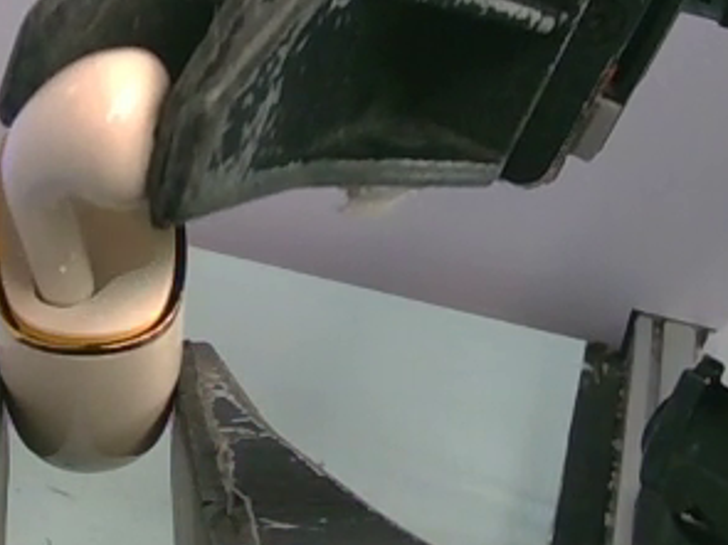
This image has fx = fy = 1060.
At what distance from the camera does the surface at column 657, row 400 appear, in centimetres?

Maybe 78.6 centimetres.

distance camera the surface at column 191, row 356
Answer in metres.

I'd say 0.134 metres.

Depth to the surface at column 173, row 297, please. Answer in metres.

Roughly 0.117 metres from the viewpoint.

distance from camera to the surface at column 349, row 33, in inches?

Looks like 4.5 inches.

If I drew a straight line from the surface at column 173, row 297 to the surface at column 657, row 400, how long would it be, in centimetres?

I get 70.8 centimetres.

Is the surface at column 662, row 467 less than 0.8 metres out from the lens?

Yes.

